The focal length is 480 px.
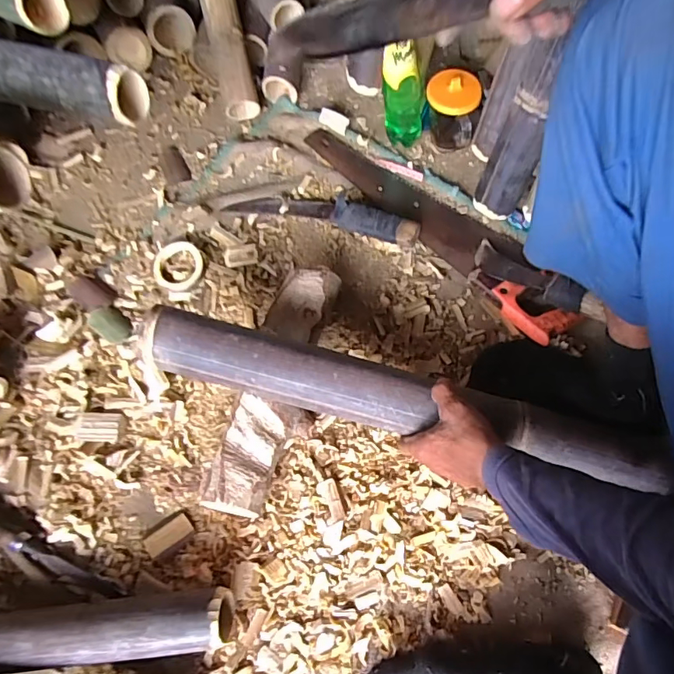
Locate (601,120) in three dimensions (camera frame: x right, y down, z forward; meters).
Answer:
(0.169, -0.134, 0.302)

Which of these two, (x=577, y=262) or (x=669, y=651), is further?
(x=577, y=262)

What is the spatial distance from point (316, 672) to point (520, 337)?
18.84 inches

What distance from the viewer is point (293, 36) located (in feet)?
0.909

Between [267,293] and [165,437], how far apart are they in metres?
0.238

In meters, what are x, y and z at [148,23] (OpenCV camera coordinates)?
(-0.285, -0.483, 0.882)

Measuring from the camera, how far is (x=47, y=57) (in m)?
0.632

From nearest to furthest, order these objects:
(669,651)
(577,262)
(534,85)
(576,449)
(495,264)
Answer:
(669,651)
(577,262)
(576,449)
(534,85)
(495,264)

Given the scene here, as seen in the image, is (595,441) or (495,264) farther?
(495,264)

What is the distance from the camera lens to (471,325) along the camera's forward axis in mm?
661

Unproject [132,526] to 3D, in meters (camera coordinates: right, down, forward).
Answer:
(-0.239, 0.232, 0.591)

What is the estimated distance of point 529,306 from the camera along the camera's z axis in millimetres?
652

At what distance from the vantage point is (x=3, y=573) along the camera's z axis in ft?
1.941

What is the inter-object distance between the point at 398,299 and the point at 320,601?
1.319 ft

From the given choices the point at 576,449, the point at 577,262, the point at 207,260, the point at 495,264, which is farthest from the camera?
the point at 207,260

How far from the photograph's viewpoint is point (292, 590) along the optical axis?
539 mm

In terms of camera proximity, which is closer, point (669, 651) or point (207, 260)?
point (669, 651)

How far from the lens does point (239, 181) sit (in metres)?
0.806

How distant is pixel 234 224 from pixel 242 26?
33.0 cm

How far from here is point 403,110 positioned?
0.787 meters

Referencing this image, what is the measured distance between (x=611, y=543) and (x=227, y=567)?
42.8cm

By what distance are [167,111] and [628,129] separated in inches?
30.70

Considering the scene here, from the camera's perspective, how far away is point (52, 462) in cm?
63.5
